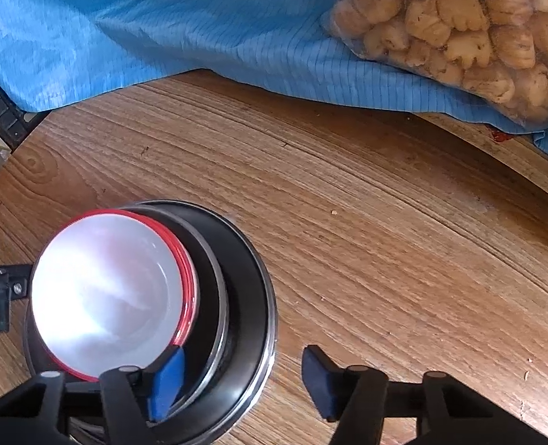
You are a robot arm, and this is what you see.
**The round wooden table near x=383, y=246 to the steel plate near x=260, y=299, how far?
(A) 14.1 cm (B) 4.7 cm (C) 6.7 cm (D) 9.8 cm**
(D)

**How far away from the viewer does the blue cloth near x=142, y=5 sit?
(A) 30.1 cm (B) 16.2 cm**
(A)

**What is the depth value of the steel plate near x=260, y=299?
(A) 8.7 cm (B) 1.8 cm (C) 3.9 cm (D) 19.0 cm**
(D)

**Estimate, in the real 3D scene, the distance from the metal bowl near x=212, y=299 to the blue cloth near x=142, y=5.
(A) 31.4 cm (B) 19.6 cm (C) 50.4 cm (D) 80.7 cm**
(A)

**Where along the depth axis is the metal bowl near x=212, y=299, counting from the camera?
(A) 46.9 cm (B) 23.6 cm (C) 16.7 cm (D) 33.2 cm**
(C)

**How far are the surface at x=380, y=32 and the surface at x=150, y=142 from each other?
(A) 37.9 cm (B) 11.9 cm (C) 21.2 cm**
(C)

